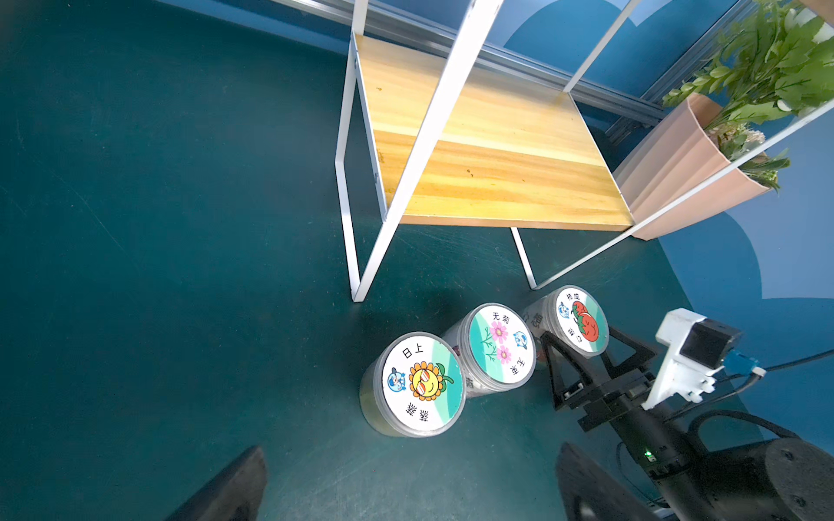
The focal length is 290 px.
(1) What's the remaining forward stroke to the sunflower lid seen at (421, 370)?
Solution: about 126 millimeters
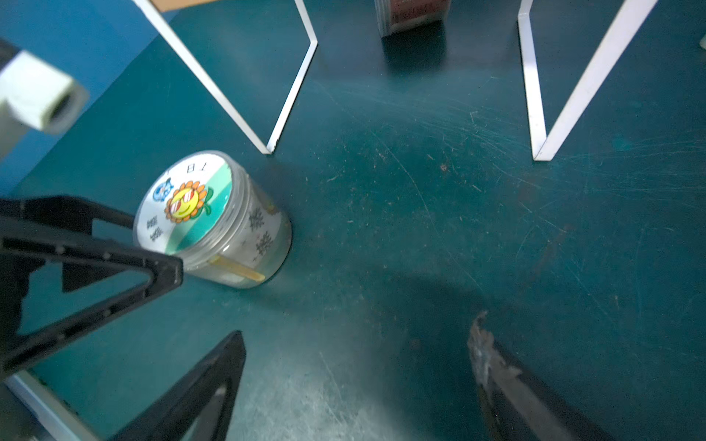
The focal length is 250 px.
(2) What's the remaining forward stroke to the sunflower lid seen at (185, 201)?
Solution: about 106 millimeters
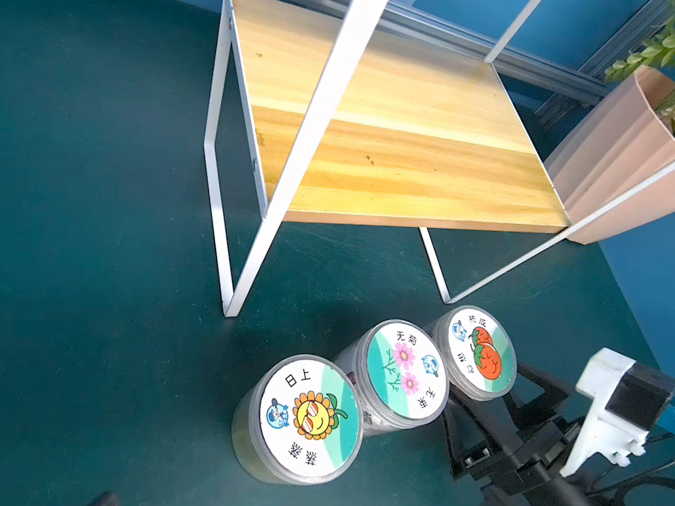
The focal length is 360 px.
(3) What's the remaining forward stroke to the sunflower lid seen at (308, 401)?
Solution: about 125 millimeters
